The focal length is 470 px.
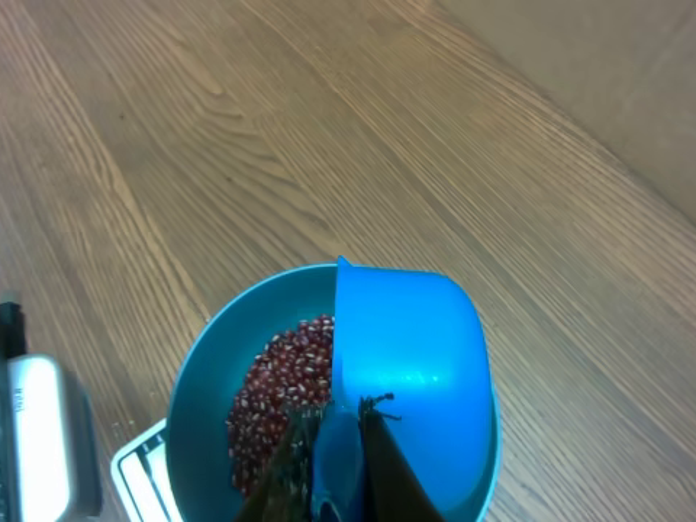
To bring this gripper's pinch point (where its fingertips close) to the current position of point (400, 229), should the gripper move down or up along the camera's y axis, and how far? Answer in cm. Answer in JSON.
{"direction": "up", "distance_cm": 6.1}

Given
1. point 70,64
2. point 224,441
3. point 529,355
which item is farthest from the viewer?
point 70,64

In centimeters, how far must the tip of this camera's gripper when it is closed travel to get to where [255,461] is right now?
20.6

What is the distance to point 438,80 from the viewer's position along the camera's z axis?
46.7 cm

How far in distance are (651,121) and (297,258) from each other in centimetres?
31.2

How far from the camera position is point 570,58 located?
1.358 ft

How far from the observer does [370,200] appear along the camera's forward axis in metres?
0.409

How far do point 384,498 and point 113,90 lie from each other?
512 millimetres

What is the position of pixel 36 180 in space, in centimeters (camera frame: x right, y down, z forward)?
(-28.1, -7.3, 42.3)

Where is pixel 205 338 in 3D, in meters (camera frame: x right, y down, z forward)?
(-0.078, 0.042, 0.257)

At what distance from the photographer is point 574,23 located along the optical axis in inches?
15.51

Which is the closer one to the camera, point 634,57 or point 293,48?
point 634,57

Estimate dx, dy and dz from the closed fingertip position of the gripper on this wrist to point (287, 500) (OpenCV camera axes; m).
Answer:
(-0.008, -0.005, -0.036)

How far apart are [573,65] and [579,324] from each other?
0.759 feet

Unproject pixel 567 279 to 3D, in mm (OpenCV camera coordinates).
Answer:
(176, 15, 375)

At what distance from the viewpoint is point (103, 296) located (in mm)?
375

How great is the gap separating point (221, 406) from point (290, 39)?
38.3 cm

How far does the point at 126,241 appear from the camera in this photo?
39.5 cm

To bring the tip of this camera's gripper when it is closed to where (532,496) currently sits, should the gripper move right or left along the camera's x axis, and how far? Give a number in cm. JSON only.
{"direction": "right", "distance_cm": 12.2}

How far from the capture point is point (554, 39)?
41.8 cm

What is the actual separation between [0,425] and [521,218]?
1.244 ft

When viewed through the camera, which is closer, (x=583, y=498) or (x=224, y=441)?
(x=224, y=441)

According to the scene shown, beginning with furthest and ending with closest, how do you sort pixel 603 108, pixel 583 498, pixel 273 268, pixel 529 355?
pixel 603 108 > pixel 273 268 > pixel 529 355 > pixel 583 498

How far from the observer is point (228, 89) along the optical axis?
1.527 feet

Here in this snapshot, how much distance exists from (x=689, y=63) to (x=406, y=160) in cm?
22.1

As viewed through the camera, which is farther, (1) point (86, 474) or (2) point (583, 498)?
(2) point (583, 498)

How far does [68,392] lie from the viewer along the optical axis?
115mm
